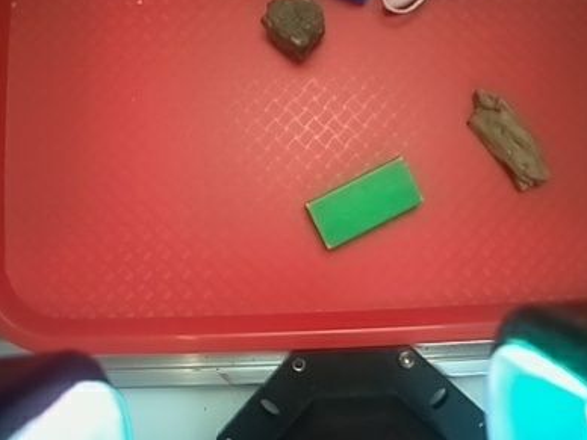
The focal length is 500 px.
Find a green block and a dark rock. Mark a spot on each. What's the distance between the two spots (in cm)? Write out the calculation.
Green block: pixel (366, 203), depth ≈ 28.8 cm
Dark rock: pixel (294, 26), depth ≈ 27.8 cm
Offset across the image ≈ 10.7 cm
Depth offset = 28.8 - 27.8 = 1.0 cm
Distance = √(offset across the image² + depth offset²) = √(10.7² + 1.0²) = 10.7 cm
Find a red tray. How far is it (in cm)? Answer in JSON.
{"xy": [158, 291], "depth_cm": 28.9}
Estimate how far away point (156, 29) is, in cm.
30.1
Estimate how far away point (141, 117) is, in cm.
29.7
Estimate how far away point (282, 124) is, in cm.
29.9
